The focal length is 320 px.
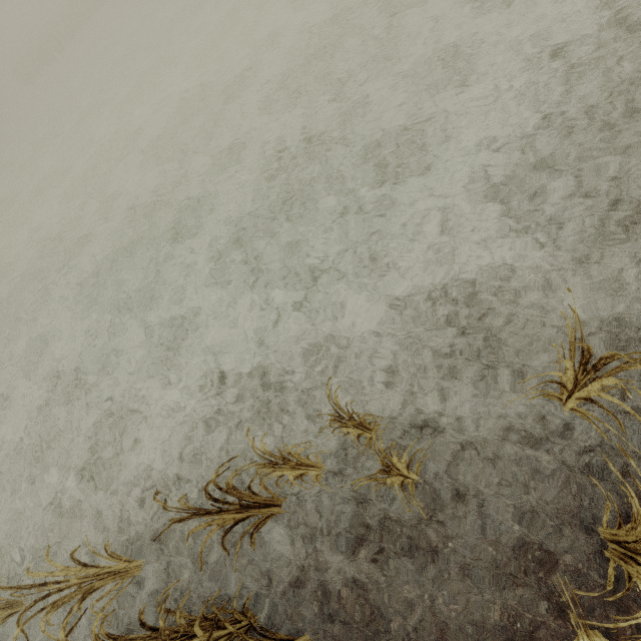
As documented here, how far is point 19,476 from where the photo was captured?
6547 millimetres

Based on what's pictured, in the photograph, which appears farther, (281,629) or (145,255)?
(145,255)

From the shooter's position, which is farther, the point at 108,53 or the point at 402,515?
the point at 108,53

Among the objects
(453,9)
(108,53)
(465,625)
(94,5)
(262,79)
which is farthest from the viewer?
(94,5)

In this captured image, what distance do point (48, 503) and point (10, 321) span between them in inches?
292

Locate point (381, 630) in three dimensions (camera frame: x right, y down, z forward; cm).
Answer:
(56, 285, 295)

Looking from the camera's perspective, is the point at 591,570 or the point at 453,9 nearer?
the point at 591,570

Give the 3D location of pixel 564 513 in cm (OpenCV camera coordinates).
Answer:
(208, 165, 274)

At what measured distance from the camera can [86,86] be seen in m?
23.2

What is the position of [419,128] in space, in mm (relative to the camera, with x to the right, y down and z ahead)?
(1731, -3366, 5625)

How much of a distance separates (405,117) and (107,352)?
25.4 ft

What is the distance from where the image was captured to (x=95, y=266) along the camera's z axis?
9164 millimetres

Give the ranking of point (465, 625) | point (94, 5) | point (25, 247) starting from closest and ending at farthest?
1. point (465, 625)
2. point (25, 247)
3. point (94, 5)

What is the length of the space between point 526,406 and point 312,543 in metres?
2.69

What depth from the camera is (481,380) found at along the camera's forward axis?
11.5ft

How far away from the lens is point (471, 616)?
272cm

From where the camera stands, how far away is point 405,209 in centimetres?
501

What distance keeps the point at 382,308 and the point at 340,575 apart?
10.1ft

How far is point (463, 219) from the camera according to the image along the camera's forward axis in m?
4.47

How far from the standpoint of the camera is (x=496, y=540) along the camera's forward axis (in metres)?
2.86

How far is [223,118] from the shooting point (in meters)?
9.60

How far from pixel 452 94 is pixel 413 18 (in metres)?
3.27

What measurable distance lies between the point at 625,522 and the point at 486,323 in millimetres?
2036
